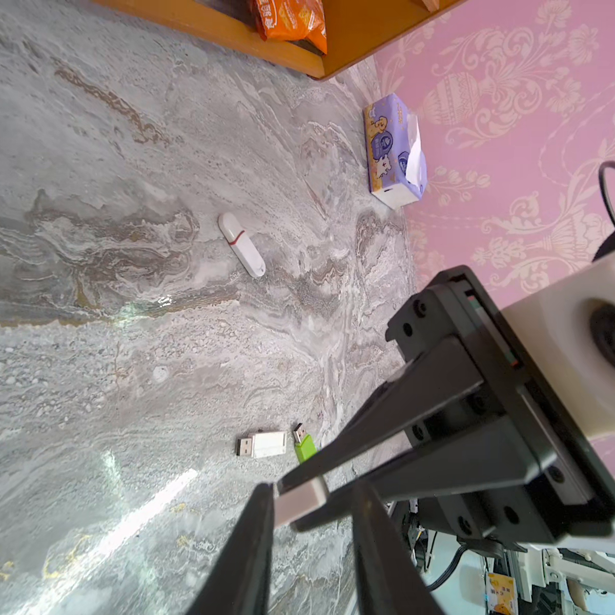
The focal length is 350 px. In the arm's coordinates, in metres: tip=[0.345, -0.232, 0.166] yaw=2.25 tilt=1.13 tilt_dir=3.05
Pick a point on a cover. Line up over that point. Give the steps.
Cover: pixel (301, 497)
Where the gripper would land: (72, 448)
Gap right in the picture ≈ 0.012 m
Gap up in the picture ≈ -0.004 m
Picture right, in the arm's axes = (cos(yaw), sin(yaw)) = (cos(2.25), sin(2.25)) = (-0.628, 0.778)
Picture up, in the arm's axes = (-sin(yaw), cos(yaw)) = (-0.778, -0.628)
Move = gap right × picture right + gap up × picture up = 0.012 × (-0.628, 0.778) + (-0.004) × (-0.778, -0.628) = (-0.004, 0.012) m
Target = tip + move = (0.345, -0.232) + (-0.004, 0.012) = (0.341, -0.220) m
Distance to move = √((-0.004)² + 0.012²) = 0.013 m
Lined up already (within 0.02 m)? 0.013 < 0.02, so yes
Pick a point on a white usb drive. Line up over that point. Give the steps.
White usb drive: pixel (263, 444)
Where the gripper would land: (72, 448)
Gap right in the picture ≈ 0.139 m
Gap up in the picture ≈ -0.013 m
Picture right, in the arm's axes = (cos(yaw), sin(yaw)) = (cos(2.25), sin(2.25)) = (-0.628, 0.778)
Picture up, in the arm's axes = (-sin(yaw), cos(yaw)) = (-0.778, -0.628)
Move = gap right × picture right + gap up × picture up = 0.139 × (-0.628, 0.778) + (-0.013) × (-0.778, -0.628) = (-0.077, 0.116) m
Target = tip + move = (0.345, -0.232) + (-0.077, 0.116) = (0.268, -0.116) m
Distance to move = √((-0.077)² + 0.116²) = 0.139 m
Lined up already (within 0.02 m)? 0.139 ≥ 0.02, so no
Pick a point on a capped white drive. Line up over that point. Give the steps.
Capped white drive: pixel (242, 244)
Where the gripper would land: (72, 448)
Gap right in the picture ≈ 0.103 m
Gap up in the picture ≈ 0.138 m
Picture right, in the arm's axes = (cos(yaw), sin(yaw)) = (cos(2.25), sin(2.25)) = (-0.628, 0.778)
Picture up, in the arm's axes = (-sin(yaw), cos(yaw)) = (-0.778, -0.628)
Move = gap right × picture right + gap up × picture up = 0.103 × (-0.628, 0.778) + 0.138 × (-0.778, -0.628) = (-0.172, -0.007) m
Target = tip + move = (0.345, -0.232) + (-0.172, -0.007) = (0.173, -0.239) m
Distance to move = √((-0.172)² + (-0.007)²) = 0.172 m
Lined up already (within 0.02 m)? 0.172 ≥ 0.02, so no
